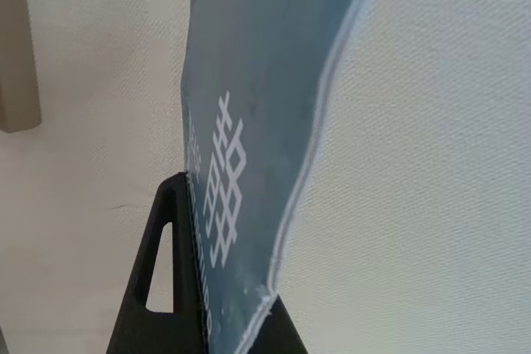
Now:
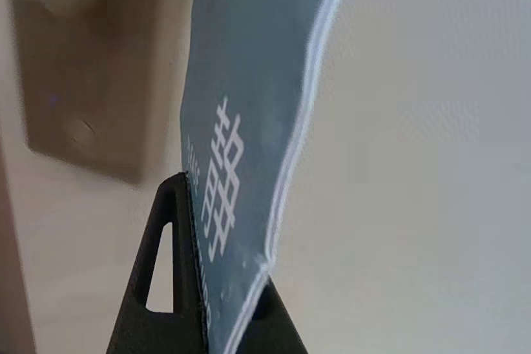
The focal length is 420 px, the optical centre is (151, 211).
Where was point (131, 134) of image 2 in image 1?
out of view
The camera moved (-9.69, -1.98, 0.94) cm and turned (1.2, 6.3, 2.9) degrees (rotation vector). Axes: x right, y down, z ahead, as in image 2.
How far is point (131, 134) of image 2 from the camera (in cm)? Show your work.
Match in image 1: out of view, so can't triangulate
Depth ≈ 19.5 cm
